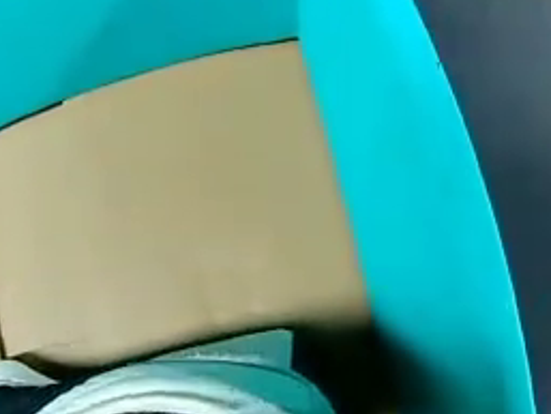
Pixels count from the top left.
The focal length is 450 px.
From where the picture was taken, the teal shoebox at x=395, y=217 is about 14.8 centimetres away.
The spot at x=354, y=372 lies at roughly 20.7 centimetres from the camera.
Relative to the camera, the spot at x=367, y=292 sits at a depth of 21.6 centimetres.
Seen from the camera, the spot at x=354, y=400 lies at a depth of 20.3 centimetres.
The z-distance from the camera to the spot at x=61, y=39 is 20.2 centimetres.
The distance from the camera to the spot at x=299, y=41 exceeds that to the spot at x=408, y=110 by 14.0 centimetres.
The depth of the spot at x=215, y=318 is 21.7 centimetres.
